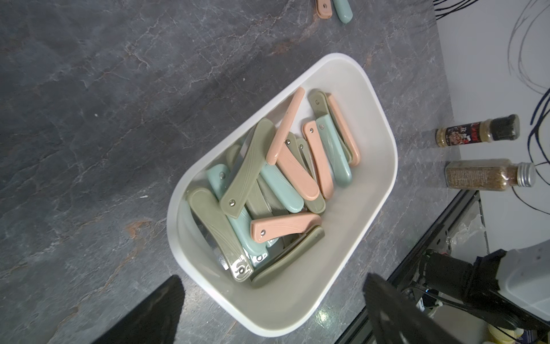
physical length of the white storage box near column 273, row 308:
24.5cm
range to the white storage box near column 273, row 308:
18.0cm
